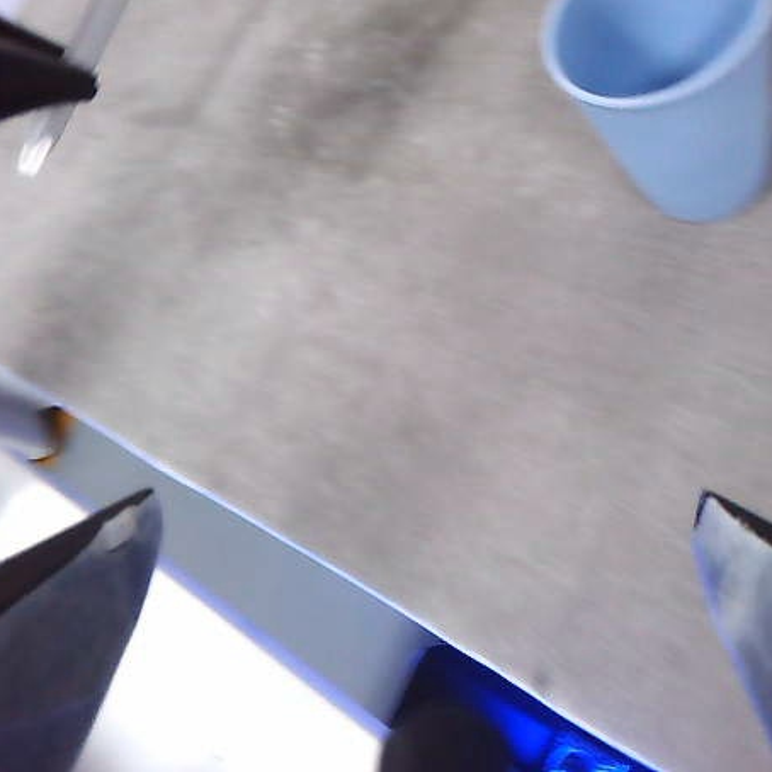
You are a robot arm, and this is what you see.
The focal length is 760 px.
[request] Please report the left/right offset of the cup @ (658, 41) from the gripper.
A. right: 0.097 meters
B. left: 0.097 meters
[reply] A
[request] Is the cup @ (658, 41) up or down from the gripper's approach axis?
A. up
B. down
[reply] A
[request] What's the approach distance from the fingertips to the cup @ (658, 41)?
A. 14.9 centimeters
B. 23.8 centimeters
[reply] B
